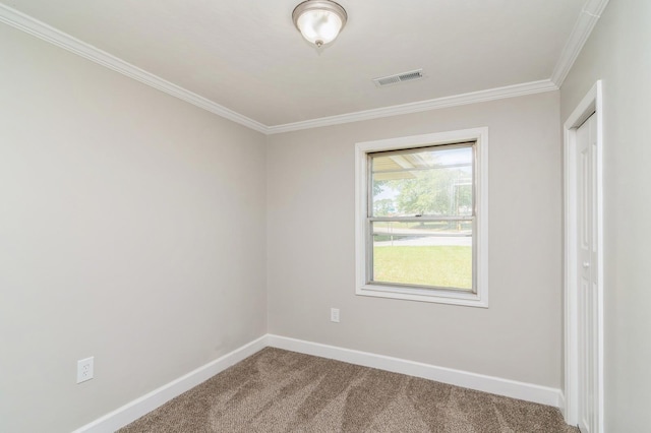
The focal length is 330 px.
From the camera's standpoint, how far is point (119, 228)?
2.23 m

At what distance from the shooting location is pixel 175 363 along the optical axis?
2615 mm

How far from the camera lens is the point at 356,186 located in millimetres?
3234

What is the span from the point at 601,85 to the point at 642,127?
1.63ft

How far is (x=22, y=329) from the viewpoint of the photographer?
1763 millimetres

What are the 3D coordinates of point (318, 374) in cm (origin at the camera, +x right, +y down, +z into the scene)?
(-6, 143, 296)

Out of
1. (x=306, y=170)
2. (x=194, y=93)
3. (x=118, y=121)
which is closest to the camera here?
(x=118, y=121)

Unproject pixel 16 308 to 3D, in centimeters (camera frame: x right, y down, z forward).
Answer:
(-164, 49, 174)

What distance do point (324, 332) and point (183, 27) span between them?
284 centimetres

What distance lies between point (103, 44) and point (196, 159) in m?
1.03

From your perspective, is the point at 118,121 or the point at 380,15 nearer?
the point at 380,15

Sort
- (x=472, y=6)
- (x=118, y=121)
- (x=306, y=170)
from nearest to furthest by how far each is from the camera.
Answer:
(x=472, y=6) → (x=118, y=121) → (x=306, y=170)

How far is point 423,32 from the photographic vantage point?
1853 millimetres

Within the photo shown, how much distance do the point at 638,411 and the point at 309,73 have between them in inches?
97.3

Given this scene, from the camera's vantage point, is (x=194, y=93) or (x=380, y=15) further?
(x=194, y=93)

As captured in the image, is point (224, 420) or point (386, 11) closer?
point (386, 11)

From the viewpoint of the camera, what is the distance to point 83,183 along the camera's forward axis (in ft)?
6.66

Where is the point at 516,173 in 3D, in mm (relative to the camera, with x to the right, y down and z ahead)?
(1520, -344, 2607)

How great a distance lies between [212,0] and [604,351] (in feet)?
8.32

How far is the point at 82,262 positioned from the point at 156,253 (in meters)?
0.51

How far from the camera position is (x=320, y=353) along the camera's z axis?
335 centimetres

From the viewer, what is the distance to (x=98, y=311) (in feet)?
6.89

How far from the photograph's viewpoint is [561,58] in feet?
6.86
